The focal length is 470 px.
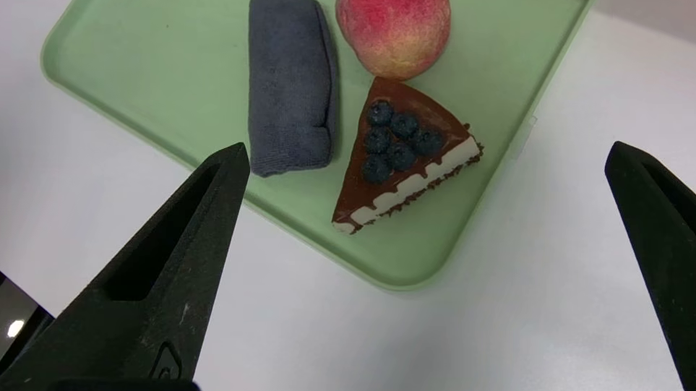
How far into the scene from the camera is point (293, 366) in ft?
0.982

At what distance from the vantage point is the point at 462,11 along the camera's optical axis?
1.032ft

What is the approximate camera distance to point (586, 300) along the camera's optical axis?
0.259 metres

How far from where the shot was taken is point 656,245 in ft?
0.288

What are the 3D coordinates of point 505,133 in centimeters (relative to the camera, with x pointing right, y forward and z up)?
(10.0, 28.9, 3.9)

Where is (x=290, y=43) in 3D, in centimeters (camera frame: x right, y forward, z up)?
(-3.6, 29.5, 9.6)

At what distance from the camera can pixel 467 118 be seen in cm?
29.8

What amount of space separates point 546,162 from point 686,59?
0.107 meters

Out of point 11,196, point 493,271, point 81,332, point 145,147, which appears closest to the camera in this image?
point 81,332

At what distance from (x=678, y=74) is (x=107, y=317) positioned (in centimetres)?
32.1

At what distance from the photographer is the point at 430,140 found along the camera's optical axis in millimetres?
249

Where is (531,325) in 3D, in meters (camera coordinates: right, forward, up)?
(0.106, 0.264, -0.075)

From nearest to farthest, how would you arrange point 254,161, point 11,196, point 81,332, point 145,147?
1. point 81,332
2. point 254,161
3. point 145,147
4. point 11,196

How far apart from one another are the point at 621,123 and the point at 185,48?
0.321m

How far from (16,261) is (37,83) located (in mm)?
149

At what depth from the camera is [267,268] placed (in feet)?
1.042

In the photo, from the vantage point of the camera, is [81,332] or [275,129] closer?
[81,332]

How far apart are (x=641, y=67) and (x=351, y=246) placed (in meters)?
0.214

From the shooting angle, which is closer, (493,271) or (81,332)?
(81,332)

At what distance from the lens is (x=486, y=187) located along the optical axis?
0.921 ft

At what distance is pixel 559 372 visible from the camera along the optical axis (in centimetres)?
25.5

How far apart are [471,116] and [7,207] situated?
0.367 m
